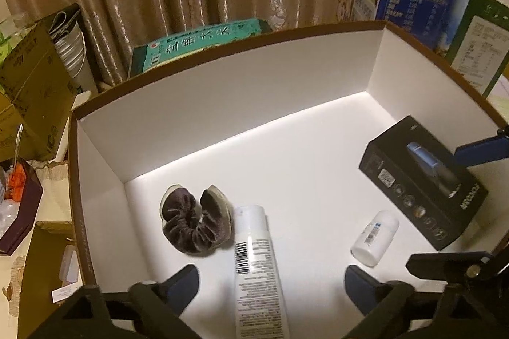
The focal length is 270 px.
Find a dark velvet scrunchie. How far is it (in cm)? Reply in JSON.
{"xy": [194, 221], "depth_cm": 21.3}
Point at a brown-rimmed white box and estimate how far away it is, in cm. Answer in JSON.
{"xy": [238, 79], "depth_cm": 22.8}
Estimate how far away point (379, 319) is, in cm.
7.0
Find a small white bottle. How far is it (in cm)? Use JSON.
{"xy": [375, 238], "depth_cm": 21.8}
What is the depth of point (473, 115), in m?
0.201
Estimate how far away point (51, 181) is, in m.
0.584
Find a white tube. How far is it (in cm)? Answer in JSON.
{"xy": [257, 272], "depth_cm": 20.3}
